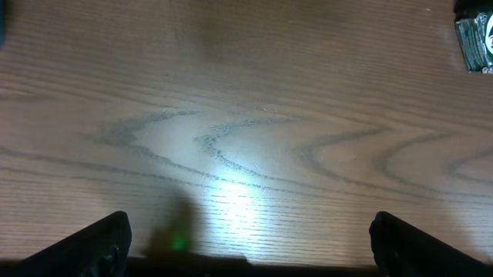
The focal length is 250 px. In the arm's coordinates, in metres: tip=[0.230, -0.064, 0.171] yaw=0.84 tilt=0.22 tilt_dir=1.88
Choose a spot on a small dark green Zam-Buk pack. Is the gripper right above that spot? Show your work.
Small dark green Zam-Buk pack: at (476, 23)
Spot straight below the gripper: (227, 126)
Gap right in the picture ~ 0.244 m
Gap up in the picture ~ 0.106 m
Picture right, in the arm's axes = (cos(yaw), sin(yaw)) = (cos(0.84), sin(0.84)) = (0.667, 0.745)
Picture up, in the arm's axes = (-sin(yaw), cos(yaw)) = (-0.745, 0.667)
Move = gap right * picture right + gap up * picture up = 0.244 * (0.667, 0.745) + 0.106 * (-0.745, 0.667) = (0.084, 0.252) m
Target = tip + move = (0.230, -0.064) + (0.084, 0.252) = (0.314, 0.188) m
Length of the move = sqrt(0.084**2 + 0.252**2) = 0.266 m
Lined up (within 0.02 m)? 0.266 >= 0.02, so no
